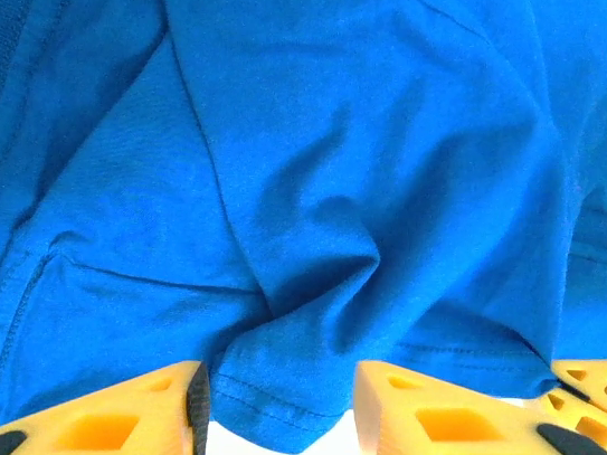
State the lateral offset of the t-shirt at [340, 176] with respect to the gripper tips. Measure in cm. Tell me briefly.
Close to 2.4 cm right.
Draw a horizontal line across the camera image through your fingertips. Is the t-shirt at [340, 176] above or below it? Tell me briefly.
The t-shirt at [340, 176] appears above the fingertips in the camera image.
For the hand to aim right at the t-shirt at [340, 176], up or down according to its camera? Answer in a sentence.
Move up in the image.
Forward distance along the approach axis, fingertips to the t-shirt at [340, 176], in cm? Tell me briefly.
Something like 9.3 cm.
